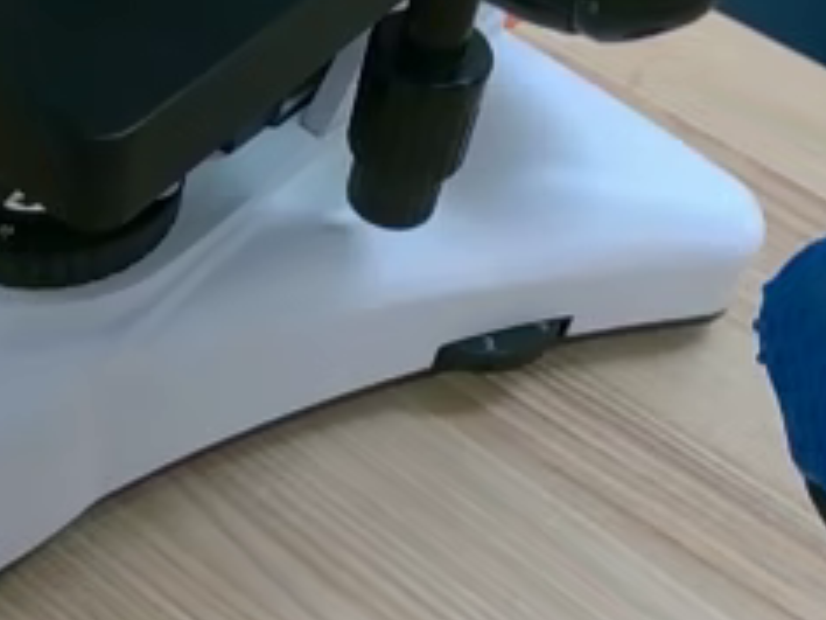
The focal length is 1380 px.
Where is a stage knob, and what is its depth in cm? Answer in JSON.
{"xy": [407, 131], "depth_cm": 29.0}
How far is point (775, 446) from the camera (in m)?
0.394
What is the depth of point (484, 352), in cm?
37.2
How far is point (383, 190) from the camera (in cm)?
30.5
